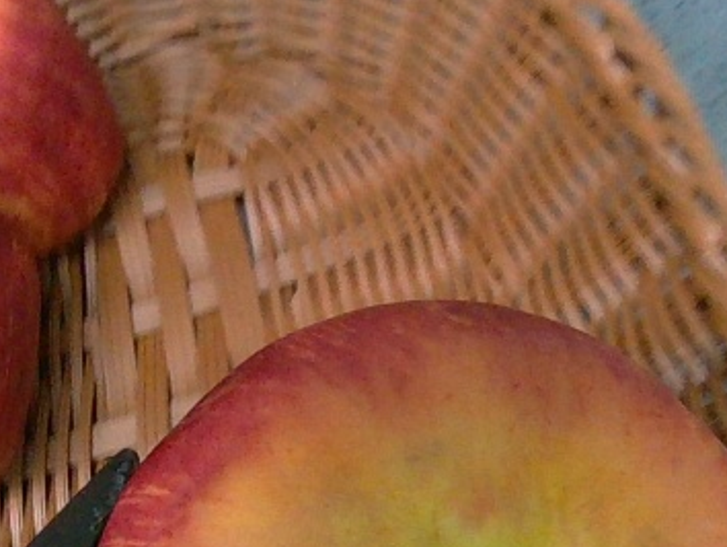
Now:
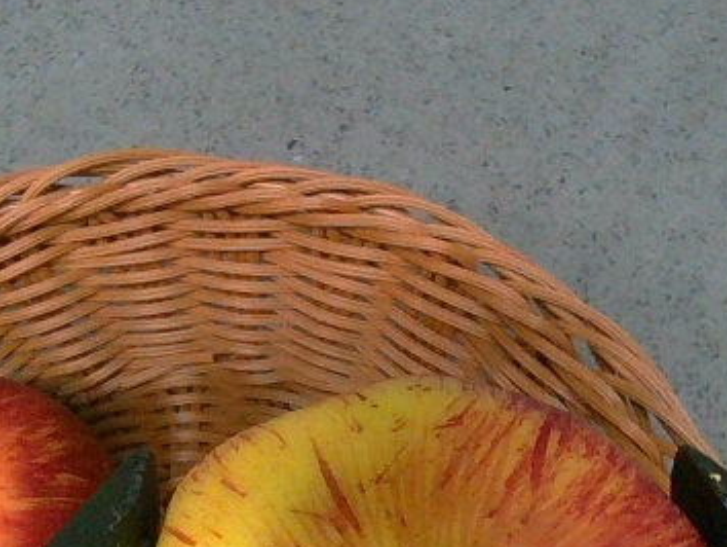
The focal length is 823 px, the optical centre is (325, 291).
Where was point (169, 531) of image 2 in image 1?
on the gripper
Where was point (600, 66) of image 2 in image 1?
out of view
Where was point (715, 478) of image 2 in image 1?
on the gripper
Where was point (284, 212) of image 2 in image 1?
out of view
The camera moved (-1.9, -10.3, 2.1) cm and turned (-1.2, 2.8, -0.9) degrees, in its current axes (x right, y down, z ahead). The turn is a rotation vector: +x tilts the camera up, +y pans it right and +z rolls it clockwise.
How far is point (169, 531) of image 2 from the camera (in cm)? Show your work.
In image 1: it moves with the camera, so can't triangulate
Estimated depth ~ 8.2 cm
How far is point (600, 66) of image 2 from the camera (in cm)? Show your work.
In image 1: out of view, so can't triangulate
Estimated depth ~ 30.5 cm
